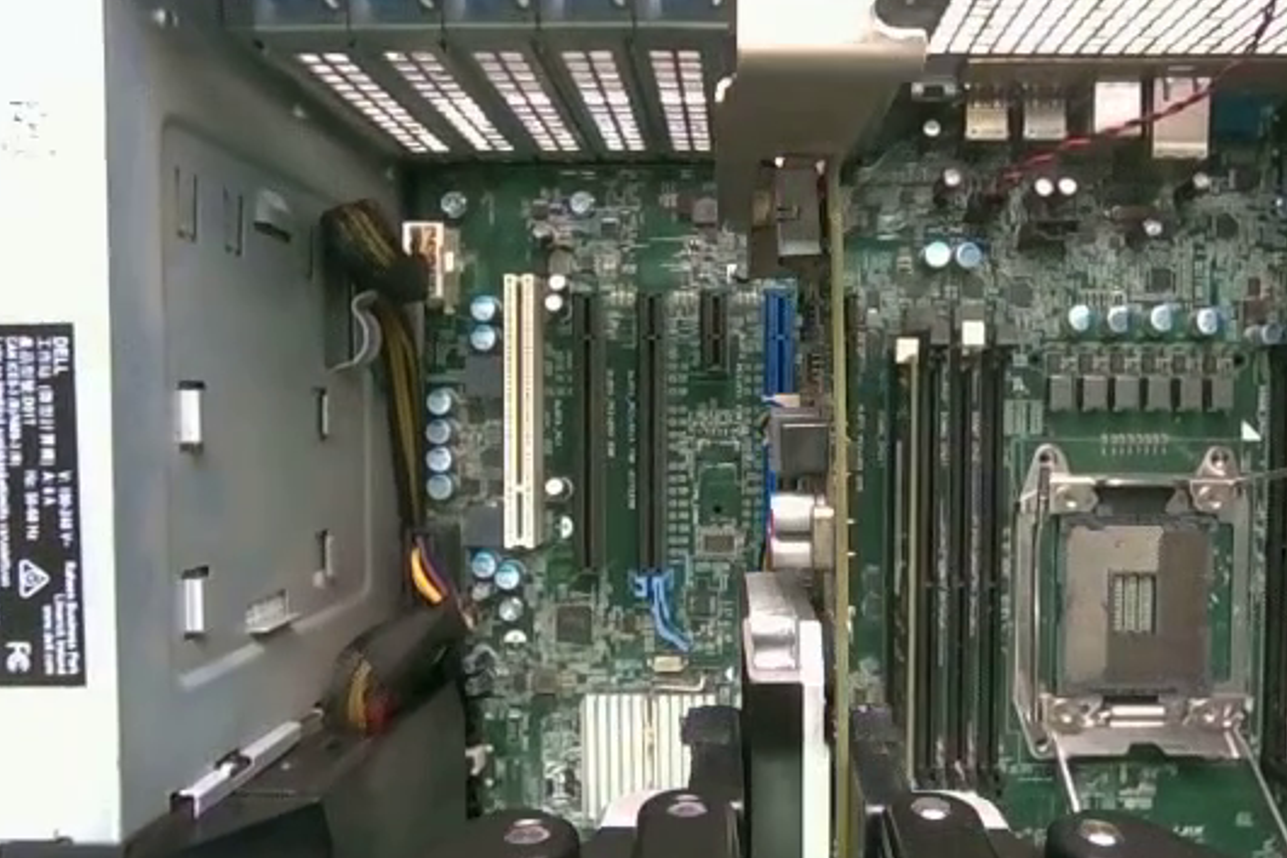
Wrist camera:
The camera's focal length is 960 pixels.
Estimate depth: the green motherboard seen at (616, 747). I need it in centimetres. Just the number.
30.9
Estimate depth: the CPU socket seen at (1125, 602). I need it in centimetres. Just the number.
31.2
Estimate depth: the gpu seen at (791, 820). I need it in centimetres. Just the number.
13.0
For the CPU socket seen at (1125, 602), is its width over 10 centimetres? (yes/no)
no
